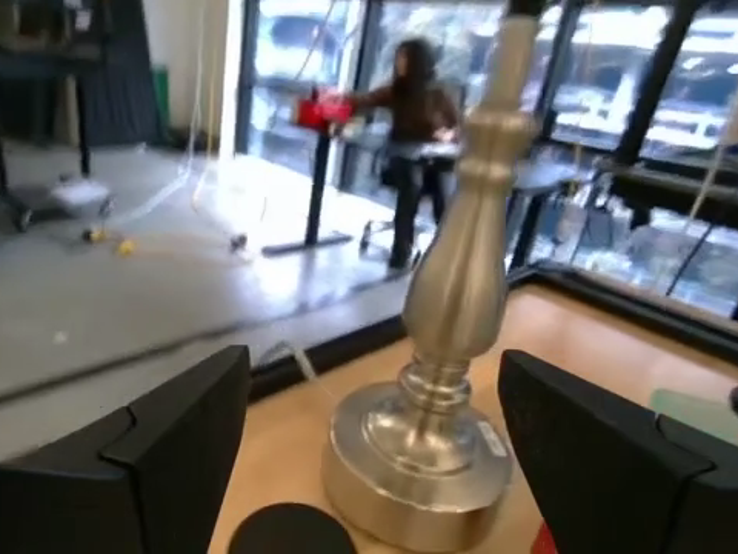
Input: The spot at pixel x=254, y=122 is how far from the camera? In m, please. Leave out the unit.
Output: 4.644
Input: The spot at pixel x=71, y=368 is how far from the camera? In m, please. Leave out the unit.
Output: 1.675
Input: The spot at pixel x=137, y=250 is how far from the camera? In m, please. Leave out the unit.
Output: 2.681
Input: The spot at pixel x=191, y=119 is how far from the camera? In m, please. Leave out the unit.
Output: 4.633
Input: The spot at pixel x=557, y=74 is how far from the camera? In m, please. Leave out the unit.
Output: 3.418
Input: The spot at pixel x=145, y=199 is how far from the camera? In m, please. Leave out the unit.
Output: 3.519
